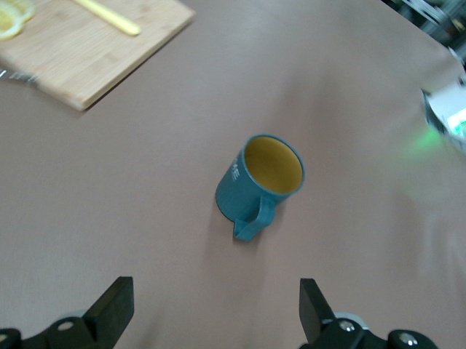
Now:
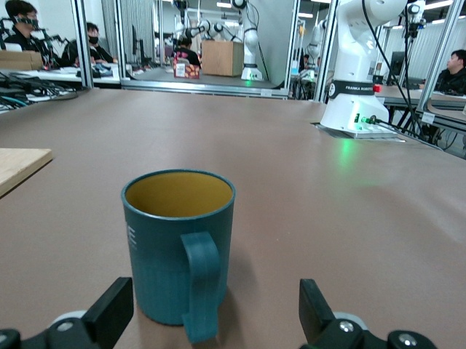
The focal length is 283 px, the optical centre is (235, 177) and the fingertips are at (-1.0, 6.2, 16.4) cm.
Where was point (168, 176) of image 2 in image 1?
[273, 140]
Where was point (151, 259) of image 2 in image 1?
[238, 191]
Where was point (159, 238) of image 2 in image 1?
[249, 190]
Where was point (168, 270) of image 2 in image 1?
[243, 201]
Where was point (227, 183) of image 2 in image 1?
[303, 171]
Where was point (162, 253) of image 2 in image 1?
[246, 194]
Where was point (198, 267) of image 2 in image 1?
[259, 221]
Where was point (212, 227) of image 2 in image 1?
[278, 200]
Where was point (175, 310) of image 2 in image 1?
[234, 215]
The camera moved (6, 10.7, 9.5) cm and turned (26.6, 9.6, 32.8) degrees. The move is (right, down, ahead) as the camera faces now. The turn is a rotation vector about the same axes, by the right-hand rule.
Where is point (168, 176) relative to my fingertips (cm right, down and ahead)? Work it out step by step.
Match in image 1: (273, 140)
Lens distortion: small
Corrected for the turn = (273, 140) rotated by (-26.6, -9.6, -32.8) degrees = (239, 266)
Disparity in y = 266 - 176 = 90 px
Pixels from centre = 266 - 177 = 89 px
Depth = (focal length * move down - pixels from centre * move ahead) / disparity = (283 * 10.7 - 89 * 9.5) / 90 = (3028.1 - 845.5) / 90 = 2182.6 / 90 = 24.3 cm
Right of the camera = (x - centre x) * depth / focal length = (168 - 235) * 24.3 / 283 = -5.8 cm
Down from the camera = (y - centre y) * depth / focal length = (176 - 177) * 24.3 / 283 = -0.1 cm
From the fingertips = (right, down, depth) - fingertips = (-5.8, -0.1, 24.3) - (-1.0, 6.2, 16.4) = (-4.8, -6.3, 7.9) cm
Between the fingers? no
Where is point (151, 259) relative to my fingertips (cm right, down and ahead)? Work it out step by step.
Match in image 1: (238, 191)
Lens distortion: small
Corrected for the turn = (238, 191) rotated by (-26.6, -9.6, -32.8) degrees = (239, 340)
Disparity in x = 239 - 151 = 88 px
Pixels from centre = 239 - 235 = 4 px
Depth = (focal length * move right - pixels from centre * move ahead) / disparity = (283 * 6 - 4 * 9.5) / 88 = (1698 - 38) / 88 = 1660 / 88 = 18.9 cm
Right of the camera = (x - centre x) * depth / focal length = (151 - 235) * 18.9 / 283 = -5.6 cm
Down from the camera = (y - centre y) * depth / focal length = (259 - 177) * 18.9 / 283 = 5.5 cm
From the fingertips = (right, down, depth) - fingertips = (-5.6, 5.5, 18.9) - (-1.0, 6.2, 16.4) = (-4.6, -0.7, 2.5) cm
Between the fingers? no
